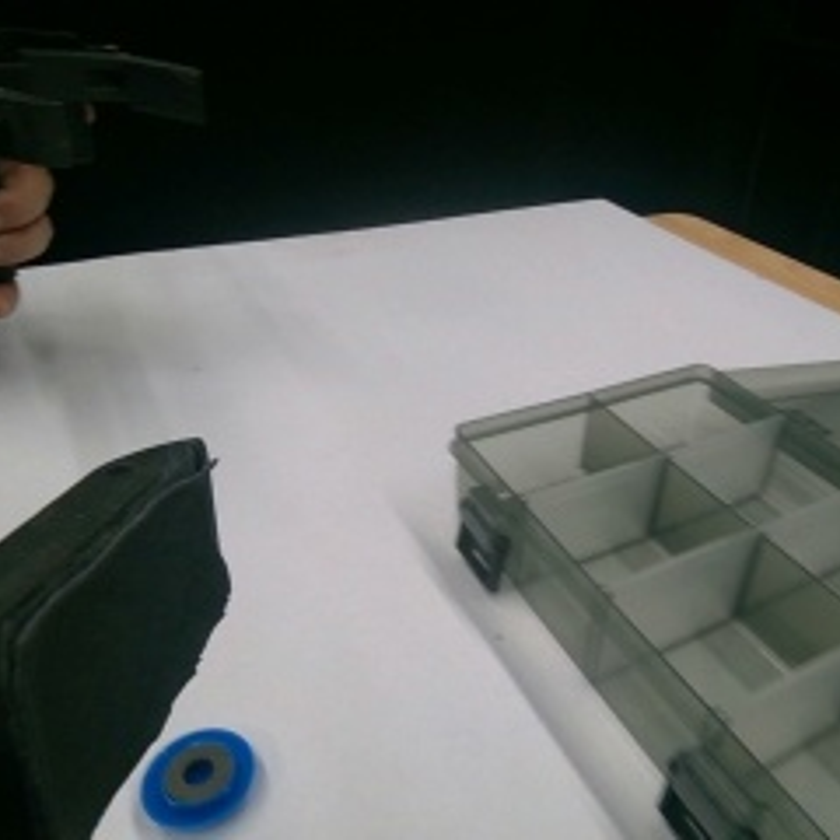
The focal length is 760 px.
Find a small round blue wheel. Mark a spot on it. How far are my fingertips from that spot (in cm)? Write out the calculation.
Where the fingertips would meet: pixel (556, 464), depth: about 11.2 cm
Small round blue wheel: pixel (201, 771), depth: about 20.8 cm
Forward = object depth - fingertip depth = 20.8 - 11.2 = 9.6 cm
Right of the fingertips: about -9.0 cm
Down from the fingertips: about 9.0 cm
Straight-line distance = sqrt(forward^2 + right^2 + down^2) = sqrt(9.6^2 + (-9.0)^2 + 9.0^2) = 15.9 cm
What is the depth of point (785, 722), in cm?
21.2
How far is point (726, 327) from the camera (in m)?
0.485
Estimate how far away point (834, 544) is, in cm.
28.3
